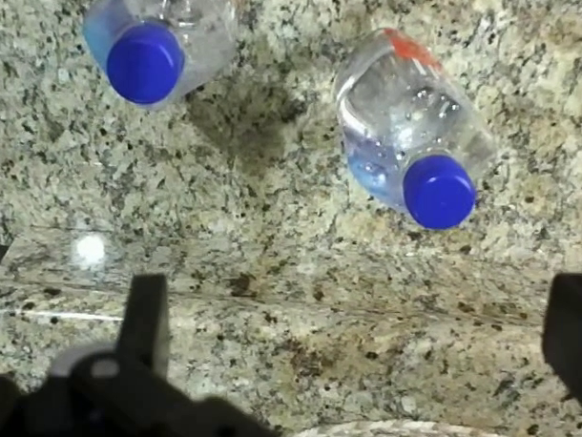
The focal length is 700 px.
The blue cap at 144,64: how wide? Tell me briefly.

I'd estimate 0.033 meters.

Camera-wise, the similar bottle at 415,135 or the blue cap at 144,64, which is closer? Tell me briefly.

It's the blue cap.

